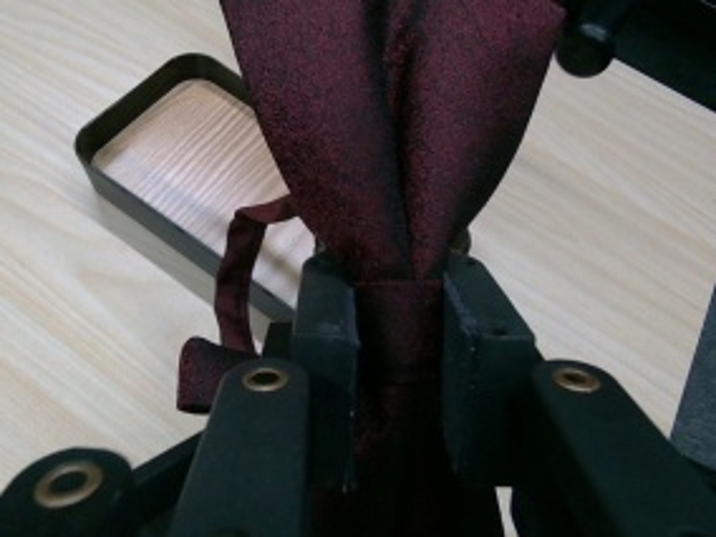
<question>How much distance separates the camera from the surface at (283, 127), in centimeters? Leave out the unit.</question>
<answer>9.1</answer>
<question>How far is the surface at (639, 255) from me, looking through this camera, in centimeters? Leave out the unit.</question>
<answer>33.9</answer>
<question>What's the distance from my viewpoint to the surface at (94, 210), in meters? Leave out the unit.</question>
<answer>0.293</answer>
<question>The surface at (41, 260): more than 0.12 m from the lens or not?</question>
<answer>Yes</answer>
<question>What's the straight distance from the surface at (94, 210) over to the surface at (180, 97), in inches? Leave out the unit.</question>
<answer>3.4</answer>
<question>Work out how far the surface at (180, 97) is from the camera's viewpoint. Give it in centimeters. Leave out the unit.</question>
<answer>32.2</answer>
